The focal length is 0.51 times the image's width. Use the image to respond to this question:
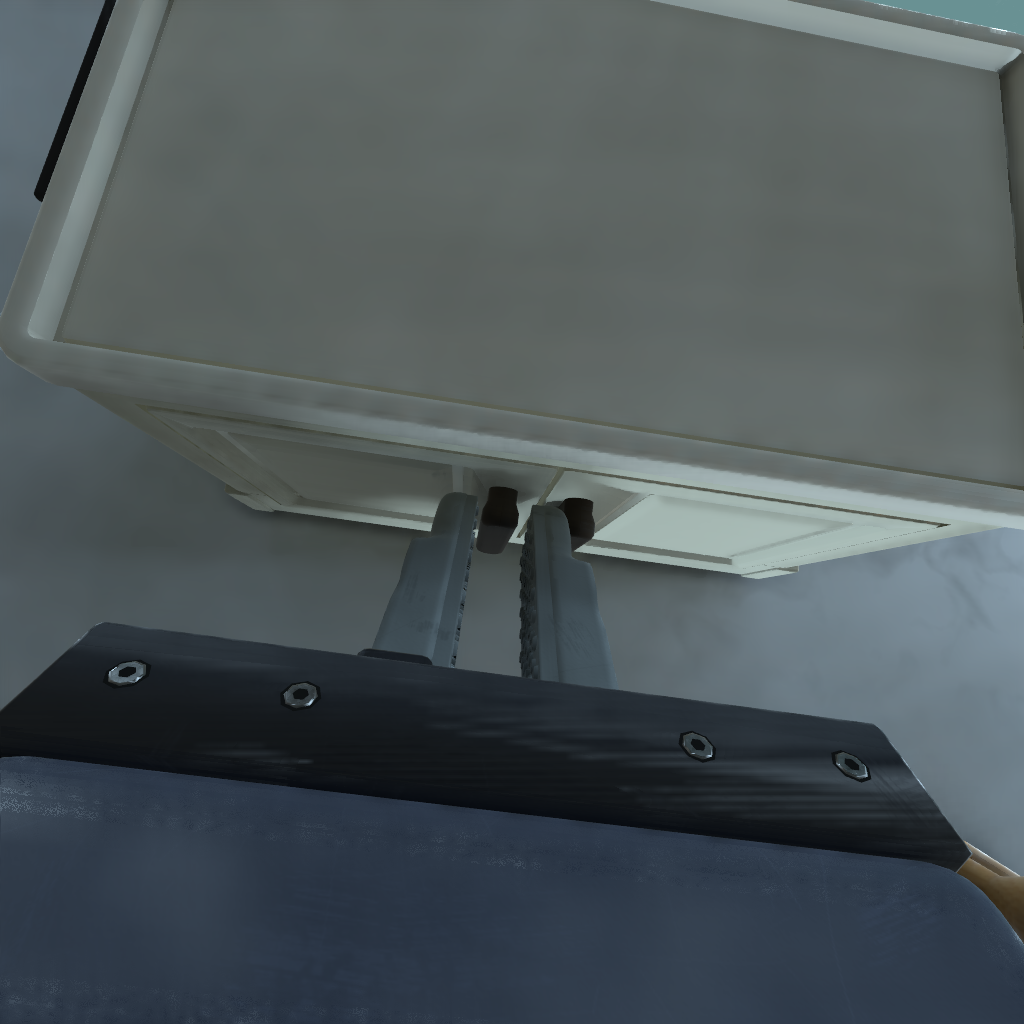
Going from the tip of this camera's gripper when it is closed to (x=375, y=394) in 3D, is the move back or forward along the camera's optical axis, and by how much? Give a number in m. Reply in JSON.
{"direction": "back", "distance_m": 0.041}

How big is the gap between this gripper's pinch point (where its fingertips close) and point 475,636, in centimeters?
11.9

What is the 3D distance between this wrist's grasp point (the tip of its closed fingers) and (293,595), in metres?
0.147

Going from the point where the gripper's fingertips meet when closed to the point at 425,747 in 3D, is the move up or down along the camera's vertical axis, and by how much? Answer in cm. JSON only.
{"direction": "down", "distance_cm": 2.2}

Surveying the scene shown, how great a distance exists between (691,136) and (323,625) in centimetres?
23.9

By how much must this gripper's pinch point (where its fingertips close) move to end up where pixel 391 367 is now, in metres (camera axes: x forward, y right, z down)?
(-0.034, -0.025, -0.039)

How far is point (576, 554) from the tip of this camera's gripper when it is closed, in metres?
0.124

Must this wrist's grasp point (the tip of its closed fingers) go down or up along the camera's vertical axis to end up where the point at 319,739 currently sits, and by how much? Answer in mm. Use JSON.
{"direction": "down", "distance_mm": 21}

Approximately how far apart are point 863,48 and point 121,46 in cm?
20.6

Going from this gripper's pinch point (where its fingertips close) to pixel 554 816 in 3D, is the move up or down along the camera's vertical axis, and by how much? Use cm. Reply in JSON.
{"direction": "down", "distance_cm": 2.9}

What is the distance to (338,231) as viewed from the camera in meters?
0.136

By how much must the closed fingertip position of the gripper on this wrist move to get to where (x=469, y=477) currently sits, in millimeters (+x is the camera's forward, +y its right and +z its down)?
(3, -10, -16)

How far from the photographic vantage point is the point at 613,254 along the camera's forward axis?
0.465ft

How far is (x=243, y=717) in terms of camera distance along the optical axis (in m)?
0.063

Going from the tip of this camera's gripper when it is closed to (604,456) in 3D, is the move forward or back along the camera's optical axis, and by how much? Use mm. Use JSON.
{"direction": "back", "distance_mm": 37}

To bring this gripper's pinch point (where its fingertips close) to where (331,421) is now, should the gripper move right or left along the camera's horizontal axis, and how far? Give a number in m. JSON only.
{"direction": "left", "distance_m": 0.038}

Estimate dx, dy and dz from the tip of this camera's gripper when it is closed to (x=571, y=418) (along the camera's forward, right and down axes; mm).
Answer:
(-31, 18, -28)

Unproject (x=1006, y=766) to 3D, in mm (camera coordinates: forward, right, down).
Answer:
(279, 252, 130)

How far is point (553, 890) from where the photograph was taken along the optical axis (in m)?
0.051

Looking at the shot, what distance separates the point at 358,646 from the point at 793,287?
22.6cm
